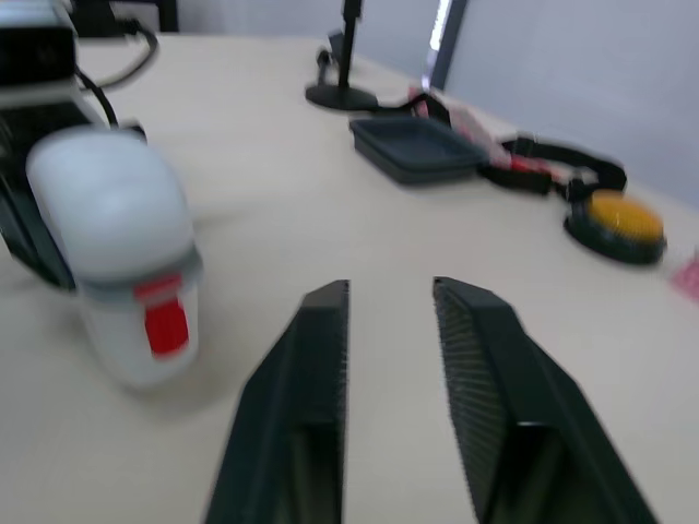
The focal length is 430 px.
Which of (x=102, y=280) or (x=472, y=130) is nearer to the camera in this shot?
(x=102, y=280)

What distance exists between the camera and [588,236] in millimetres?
364

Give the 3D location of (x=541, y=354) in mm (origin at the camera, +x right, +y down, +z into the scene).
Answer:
(31, 15, 69)

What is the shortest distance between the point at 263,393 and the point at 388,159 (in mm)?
367

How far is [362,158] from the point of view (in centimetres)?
45.0

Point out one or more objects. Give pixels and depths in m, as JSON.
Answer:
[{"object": "red latch", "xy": [167, 329], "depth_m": 0.162}]

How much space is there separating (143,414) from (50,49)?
0.162m

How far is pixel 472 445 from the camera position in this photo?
0.071 m

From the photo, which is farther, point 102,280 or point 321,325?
point 102,280

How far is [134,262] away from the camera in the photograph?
0.462 ft

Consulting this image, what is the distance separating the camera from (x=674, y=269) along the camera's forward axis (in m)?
0.361

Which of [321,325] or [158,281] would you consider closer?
[321,325]

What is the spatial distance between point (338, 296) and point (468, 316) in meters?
0.024

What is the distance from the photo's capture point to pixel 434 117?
0.514 meters

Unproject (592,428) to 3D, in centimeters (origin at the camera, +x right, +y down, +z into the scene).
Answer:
(3.5, 2.4, 6.1)

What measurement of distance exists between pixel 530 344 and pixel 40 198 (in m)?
0.159

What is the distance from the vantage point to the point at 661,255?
36.0 centimetres

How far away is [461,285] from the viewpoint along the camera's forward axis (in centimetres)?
8.9
